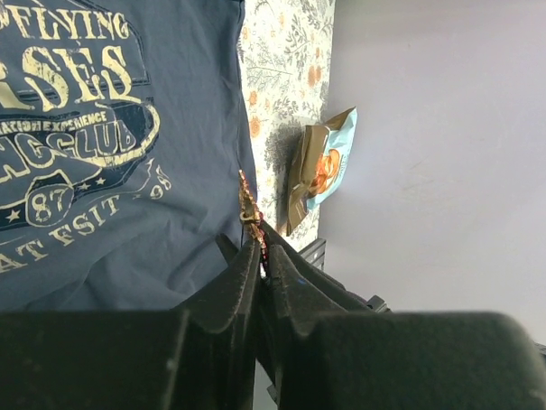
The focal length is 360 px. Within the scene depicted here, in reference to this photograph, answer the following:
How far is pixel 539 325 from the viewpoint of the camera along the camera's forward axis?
0.709 metres

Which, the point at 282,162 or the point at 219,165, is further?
the point at 282,162

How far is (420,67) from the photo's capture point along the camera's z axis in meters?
0.721

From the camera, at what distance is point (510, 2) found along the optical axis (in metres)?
0.646

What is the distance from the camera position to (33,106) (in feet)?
0.712

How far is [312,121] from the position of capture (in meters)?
0.712

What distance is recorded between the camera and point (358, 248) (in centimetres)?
83.9

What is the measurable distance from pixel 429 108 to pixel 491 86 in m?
0.114

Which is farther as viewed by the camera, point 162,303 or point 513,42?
point 513,42

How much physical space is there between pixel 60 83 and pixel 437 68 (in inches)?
27.44

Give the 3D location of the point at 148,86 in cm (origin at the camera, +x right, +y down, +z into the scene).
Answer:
(-10.9, -10.4, 30.7)

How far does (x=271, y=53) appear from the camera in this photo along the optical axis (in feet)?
1.683

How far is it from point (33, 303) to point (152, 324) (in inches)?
9.52

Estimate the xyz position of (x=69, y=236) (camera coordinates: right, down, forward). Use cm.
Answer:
(-14.8, 2.3, 25.3)

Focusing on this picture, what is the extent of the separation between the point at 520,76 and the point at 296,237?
1.689 ft

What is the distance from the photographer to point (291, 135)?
0.622 metres

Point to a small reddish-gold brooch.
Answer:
(248, 205)

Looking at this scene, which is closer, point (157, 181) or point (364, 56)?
point (157, 181)
